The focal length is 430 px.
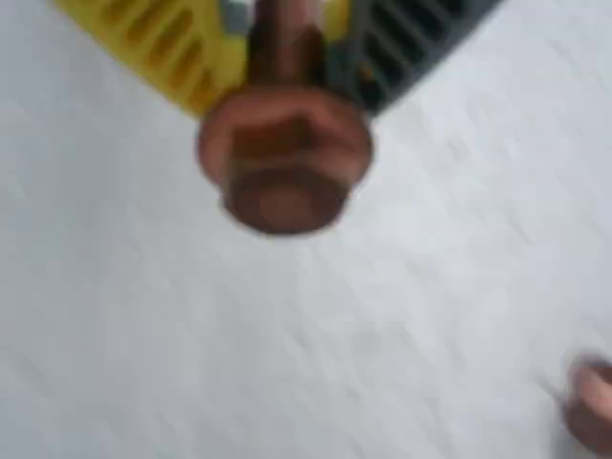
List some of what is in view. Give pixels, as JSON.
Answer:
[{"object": "copper bolt", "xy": [284, 158]}]

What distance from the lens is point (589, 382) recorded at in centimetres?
21.9

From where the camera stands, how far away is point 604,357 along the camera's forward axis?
21.7 cm

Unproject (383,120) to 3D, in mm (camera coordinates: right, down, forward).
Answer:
(37, -43, 181)

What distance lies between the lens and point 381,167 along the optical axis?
189 mm

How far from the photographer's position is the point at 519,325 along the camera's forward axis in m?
0.21

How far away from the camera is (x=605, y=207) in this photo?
0.622 ft

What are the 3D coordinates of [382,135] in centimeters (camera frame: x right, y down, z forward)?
(3.6, -3.7, 18.3)

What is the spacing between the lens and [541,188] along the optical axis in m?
0.19

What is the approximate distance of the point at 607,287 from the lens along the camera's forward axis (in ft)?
0.66

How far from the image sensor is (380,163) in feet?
0.62
